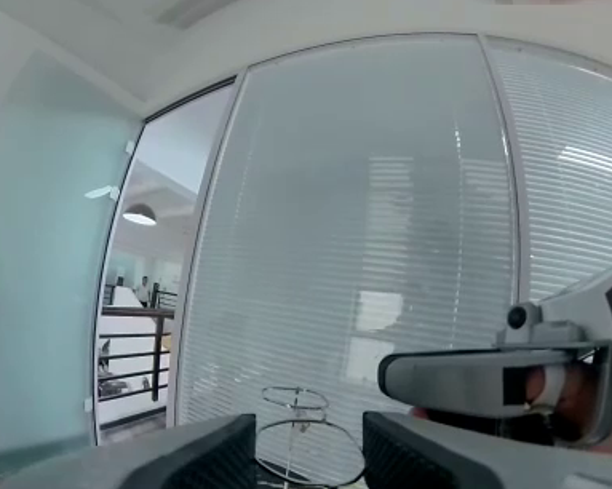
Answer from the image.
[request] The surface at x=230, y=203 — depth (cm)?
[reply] 94
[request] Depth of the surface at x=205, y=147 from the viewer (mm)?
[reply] 1674
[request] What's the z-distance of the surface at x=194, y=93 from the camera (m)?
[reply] 1.32
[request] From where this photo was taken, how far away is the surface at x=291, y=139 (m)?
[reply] 0.91
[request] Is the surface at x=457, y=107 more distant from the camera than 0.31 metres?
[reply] Yes.
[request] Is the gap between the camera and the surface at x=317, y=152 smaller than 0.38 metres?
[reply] No.
